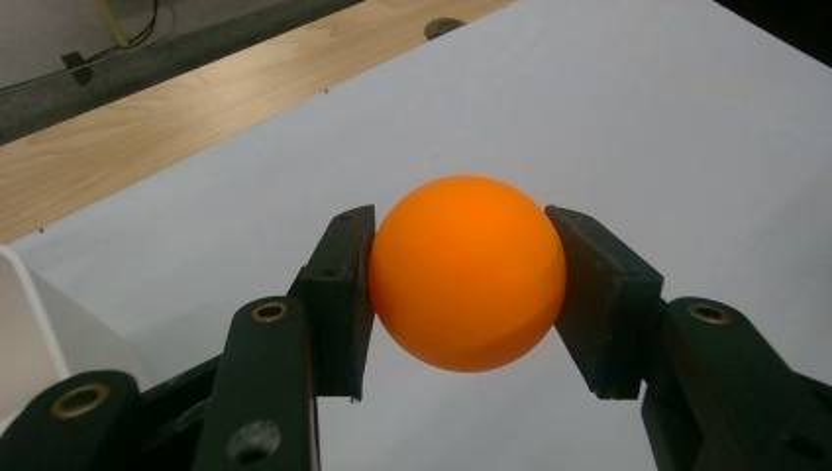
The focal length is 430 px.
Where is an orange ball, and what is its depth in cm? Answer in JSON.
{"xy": [466, 275], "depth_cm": 8.1}
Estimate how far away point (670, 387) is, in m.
0.070
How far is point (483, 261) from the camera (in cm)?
8.2
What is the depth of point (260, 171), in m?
0.286
